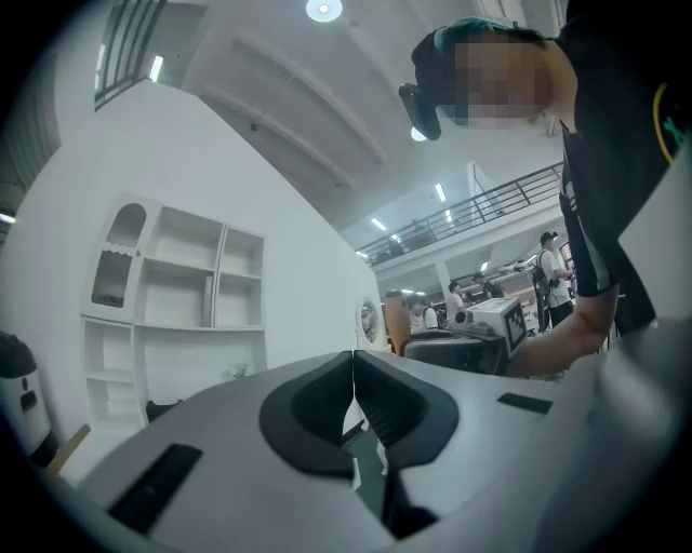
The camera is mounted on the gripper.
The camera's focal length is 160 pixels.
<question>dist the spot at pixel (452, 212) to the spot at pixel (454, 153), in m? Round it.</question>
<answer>1.8 meters</answer>
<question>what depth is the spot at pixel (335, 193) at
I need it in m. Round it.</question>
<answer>5.1 meters</answer>
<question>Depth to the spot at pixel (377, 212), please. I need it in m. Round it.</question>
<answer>5.2 meters</answer>
